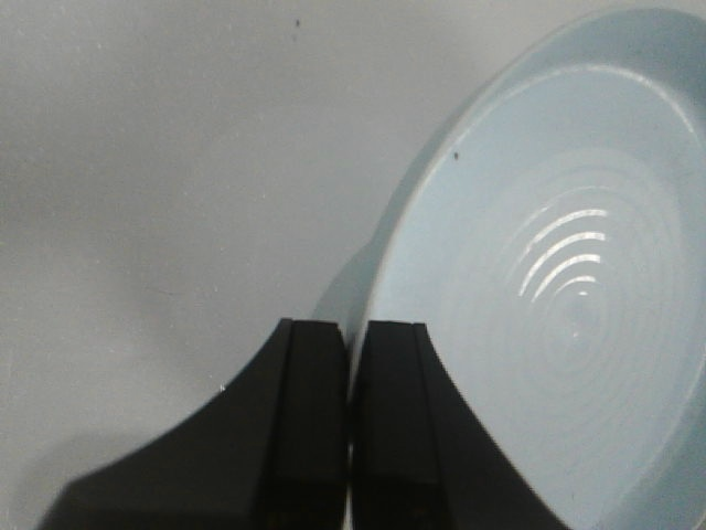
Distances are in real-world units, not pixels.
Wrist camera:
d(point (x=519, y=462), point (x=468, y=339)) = 4.7 cm
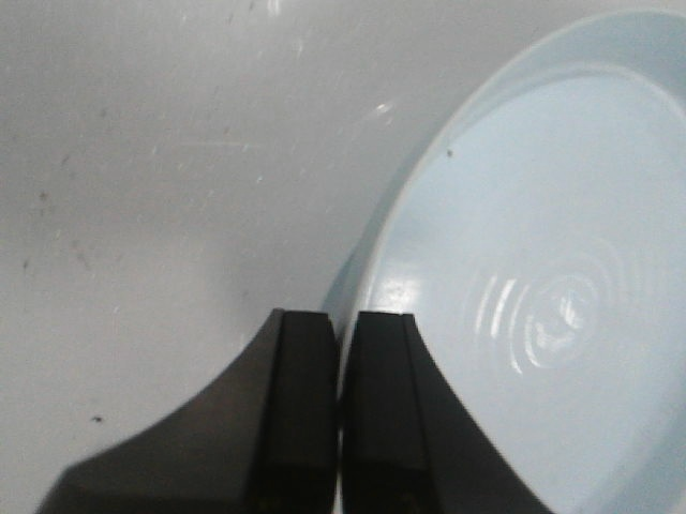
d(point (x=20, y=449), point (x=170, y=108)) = 11.6 cm
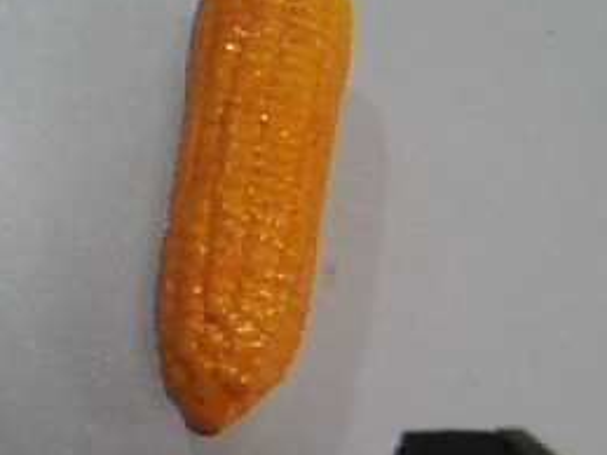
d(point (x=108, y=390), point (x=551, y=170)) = 13.9 cm
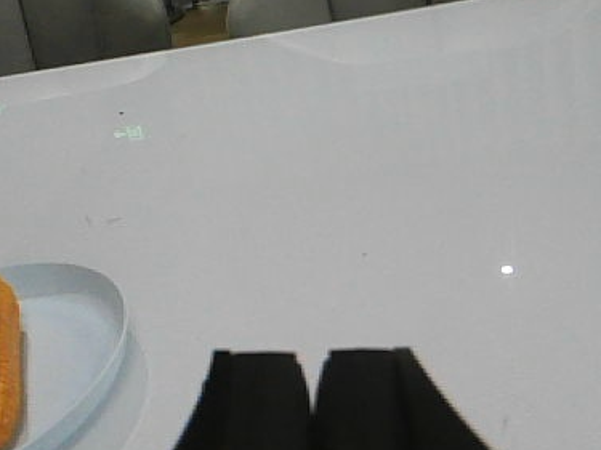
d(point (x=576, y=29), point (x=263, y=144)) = 30.5 cm
